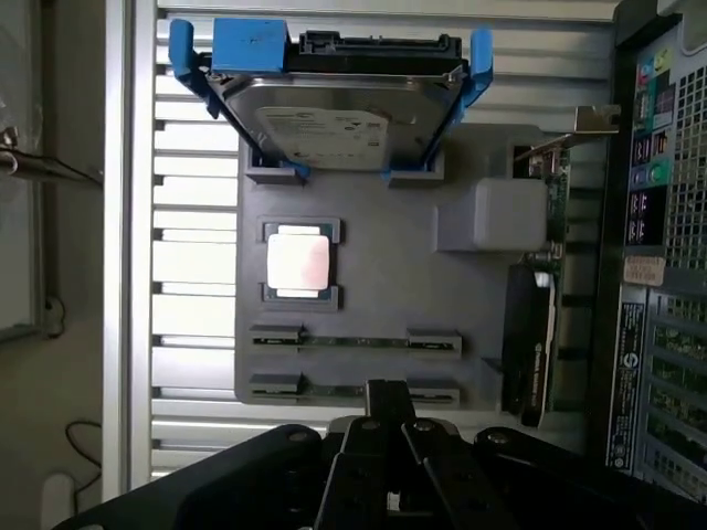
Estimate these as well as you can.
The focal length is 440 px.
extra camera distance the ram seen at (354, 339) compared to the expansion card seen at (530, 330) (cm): 7.0
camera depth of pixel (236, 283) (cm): 31.6
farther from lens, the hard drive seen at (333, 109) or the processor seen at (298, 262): processor
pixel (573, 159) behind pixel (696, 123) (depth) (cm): 7.7
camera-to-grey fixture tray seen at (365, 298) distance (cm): 31.2
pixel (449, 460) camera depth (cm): 8.9
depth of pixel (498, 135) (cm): 30.6
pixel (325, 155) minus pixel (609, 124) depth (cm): 7.5
